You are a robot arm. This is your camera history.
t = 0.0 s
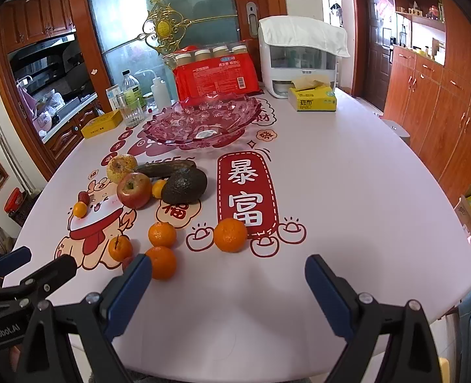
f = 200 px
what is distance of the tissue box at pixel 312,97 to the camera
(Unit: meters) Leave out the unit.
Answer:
0.505
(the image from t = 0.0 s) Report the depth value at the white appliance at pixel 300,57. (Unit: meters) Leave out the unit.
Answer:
0.511
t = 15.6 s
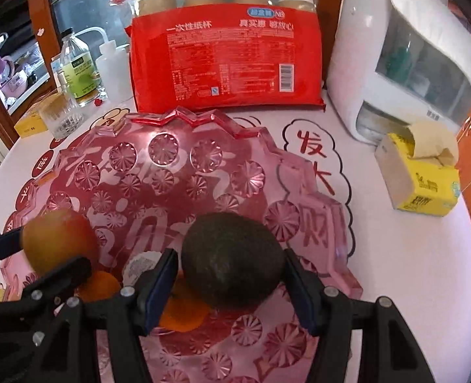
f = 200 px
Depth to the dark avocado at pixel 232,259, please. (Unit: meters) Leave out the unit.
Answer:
0.090
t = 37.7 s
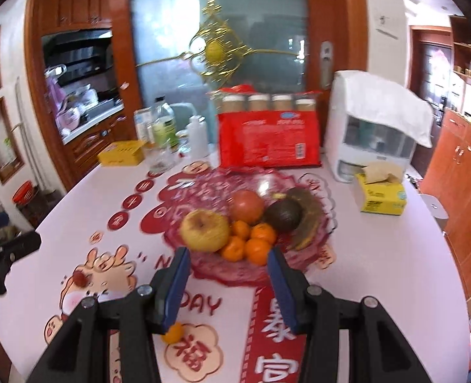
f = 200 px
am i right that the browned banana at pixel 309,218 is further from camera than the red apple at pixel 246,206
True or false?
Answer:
false
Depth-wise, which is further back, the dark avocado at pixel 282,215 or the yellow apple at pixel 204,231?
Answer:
dark avocado
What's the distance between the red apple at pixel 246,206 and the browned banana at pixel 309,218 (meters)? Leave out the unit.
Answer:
0.114
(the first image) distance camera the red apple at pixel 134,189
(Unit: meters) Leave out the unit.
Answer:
0.305
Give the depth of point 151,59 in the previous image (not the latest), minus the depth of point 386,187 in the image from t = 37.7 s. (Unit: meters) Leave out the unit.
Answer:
-0.185
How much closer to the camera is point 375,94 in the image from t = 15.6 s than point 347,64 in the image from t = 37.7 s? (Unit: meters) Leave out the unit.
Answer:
0.258
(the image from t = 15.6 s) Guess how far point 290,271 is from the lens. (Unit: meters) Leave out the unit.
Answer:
0.094
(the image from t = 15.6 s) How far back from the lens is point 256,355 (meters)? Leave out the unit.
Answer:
0.092
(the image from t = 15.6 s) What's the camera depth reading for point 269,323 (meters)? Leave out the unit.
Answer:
0.106
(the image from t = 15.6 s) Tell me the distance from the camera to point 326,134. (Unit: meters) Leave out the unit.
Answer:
0.261
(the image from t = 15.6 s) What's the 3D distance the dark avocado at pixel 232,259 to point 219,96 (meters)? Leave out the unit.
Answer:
0.220
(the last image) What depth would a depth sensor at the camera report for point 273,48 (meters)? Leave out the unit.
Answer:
0.493
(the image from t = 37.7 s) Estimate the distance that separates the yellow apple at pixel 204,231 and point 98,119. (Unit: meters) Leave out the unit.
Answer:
1.601
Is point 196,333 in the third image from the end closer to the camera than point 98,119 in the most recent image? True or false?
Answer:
true
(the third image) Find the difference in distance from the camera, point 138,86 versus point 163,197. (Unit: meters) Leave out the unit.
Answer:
0.151
